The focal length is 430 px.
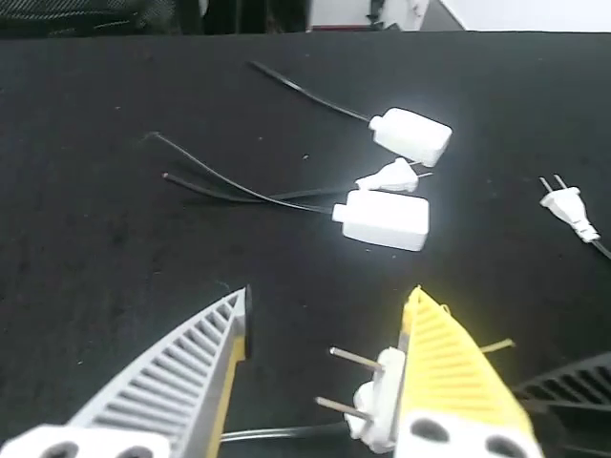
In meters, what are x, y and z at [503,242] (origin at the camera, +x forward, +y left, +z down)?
(0.280, -0.134, 0.013)

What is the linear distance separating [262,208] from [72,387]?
0.14 meters

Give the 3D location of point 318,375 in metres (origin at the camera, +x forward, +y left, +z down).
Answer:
(0.218, -0.012, 0.077)

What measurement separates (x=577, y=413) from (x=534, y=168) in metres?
0.26

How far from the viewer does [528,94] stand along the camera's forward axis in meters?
0.38

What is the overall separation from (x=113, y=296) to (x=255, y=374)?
0.09m

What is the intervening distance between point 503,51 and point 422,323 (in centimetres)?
41.5

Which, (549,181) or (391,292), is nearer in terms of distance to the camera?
(391,292)

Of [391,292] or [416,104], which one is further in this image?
[416,104]

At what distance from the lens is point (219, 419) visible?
92 millimetres

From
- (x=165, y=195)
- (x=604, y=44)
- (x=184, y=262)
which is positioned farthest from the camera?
(x=604, y=44)

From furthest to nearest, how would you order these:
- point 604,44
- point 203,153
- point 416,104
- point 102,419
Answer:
1. point 604,44
2. point 416,104
3. point 203,153
4. point 102,419

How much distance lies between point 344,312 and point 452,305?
63mm

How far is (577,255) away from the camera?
27.9 centimetres

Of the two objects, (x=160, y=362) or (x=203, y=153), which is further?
(x=203, y=153)

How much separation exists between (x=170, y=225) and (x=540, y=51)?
15.75 inches

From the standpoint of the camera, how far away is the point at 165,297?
0.778 ft

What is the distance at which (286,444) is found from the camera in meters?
0.20

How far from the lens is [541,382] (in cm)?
12.1

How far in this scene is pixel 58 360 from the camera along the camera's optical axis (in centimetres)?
21.2

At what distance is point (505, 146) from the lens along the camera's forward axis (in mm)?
339

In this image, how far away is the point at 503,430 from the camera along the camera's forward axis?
72mm

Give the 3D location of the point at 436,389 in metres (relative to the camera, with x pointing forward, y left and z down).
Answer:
(0.084, -0.027, 0.032)
